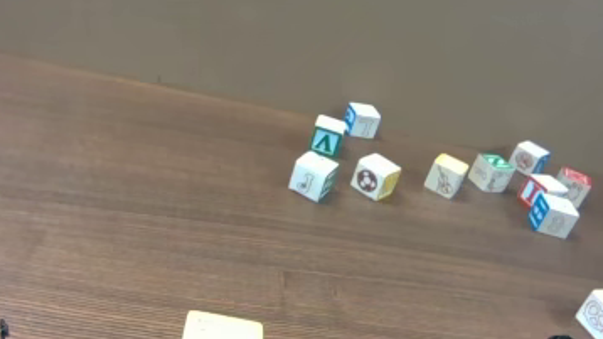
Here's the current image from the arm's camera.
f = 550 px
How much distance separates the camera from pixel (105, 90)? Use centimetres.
55.3
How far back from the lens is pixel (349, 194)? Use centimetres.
50.3
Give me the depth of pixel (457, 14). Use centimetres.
59.5
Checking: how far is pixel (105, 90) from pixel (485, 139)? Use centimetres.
44.9
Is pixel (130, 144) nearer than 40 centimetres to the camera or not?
nope
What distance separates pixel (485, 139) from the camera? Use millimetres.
683
